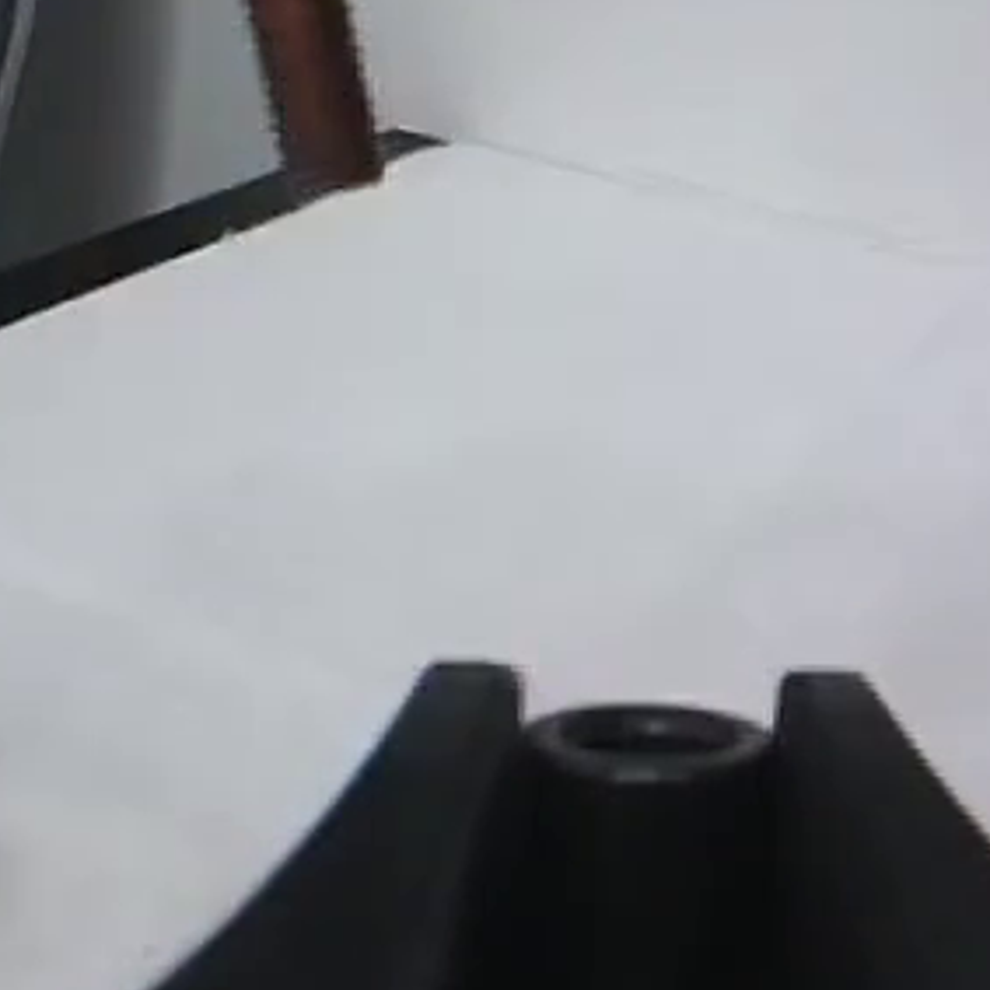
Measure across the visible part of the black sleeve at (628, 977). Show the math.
True size ~ 1.6 cm
Endpoints: (508, 977), (771, 977)
Size in pixels = 771 - 508 = 263 px
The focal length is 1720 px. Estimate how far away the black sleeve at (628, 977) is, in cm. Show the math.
Depth = focal length * true size / size in pixels = 1720 * 1.6 / 263 = 10.5 cm
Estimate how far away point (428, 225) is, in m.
0.75
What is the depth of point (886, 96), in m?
0.71
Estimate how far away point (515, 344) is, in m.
0.64
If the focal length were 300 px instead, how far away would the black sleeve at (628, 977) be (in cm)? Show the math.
Depth = focal length * true size / size in pixels = 300 * 1.6 / 263 = 1.8 cm
